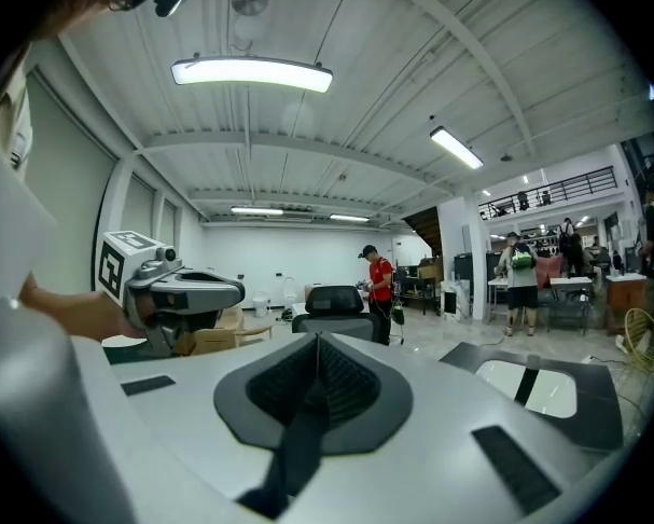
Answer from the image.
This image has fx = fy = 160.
Q: Nearer to camera: pixel <330, 301>, or pixel <319, 232>?
A: Closer: pixel <330, 301>
Q: How far is pixel <270, 279> from where the picture was taken, in m?
A: Its depth is about 4.66 m.
Q: How far back from pixel <364, 331> is pixel <248, 145> along the optical axis, in m?
A: That's about 0.62 m.
Q: Pixel <418, 155> and pixel <240, 232>: which one is nearer to the camera?
A: Should be pixel <418, 155>.
Q: Straight-line distance, pixel <319, 232> to pixel <248, 145>, in m?
A: My estimate is 3.66 m.
Q: I'd like to know the distance between pixel <364, 331> and pixel <330, 301>. Answer in m.
A: Around 0.28 m, point to point.
